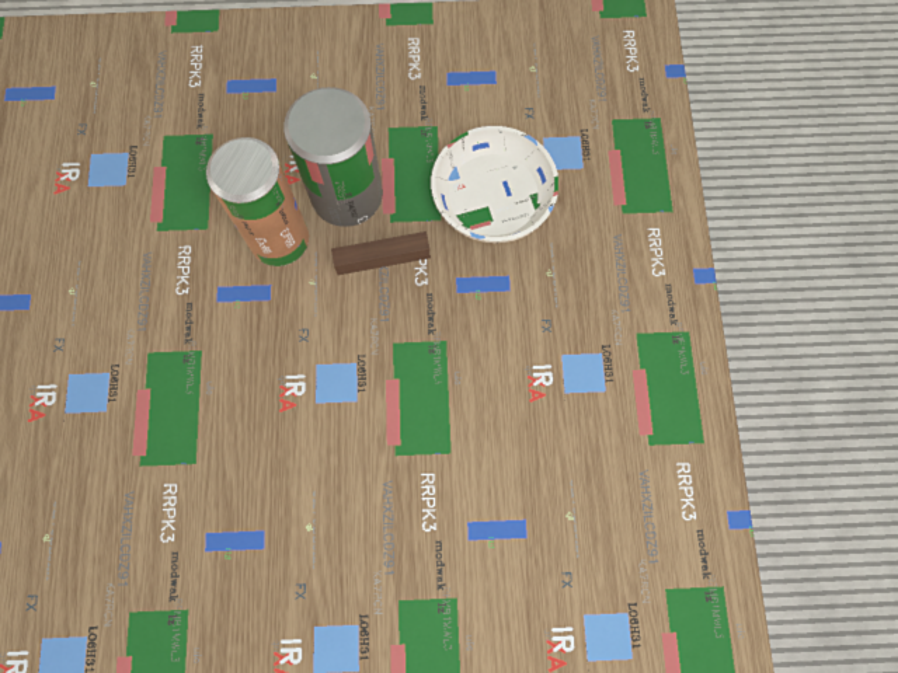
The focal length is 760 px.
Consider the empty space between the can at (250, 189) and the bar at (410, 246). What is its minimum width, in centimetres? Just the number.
2.6
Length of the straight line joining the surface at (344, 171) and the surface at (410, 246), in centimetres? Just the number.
9.7
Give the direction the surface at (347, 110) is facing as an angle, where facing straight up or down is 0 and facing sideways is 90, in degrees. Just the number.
0
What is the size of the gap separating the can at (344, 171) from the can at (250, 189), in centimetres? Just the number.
1.4
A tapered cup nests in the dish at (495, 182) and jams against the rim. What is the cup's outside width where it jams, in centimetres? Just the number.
10.4
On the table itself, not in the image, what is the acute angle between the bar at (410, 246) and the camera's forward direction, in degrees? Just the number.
79
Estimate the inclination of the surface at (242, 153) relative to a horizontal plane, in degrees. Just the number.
0
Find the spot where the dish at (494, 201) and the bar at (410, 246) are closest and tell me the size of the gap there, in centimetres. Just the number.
1.9
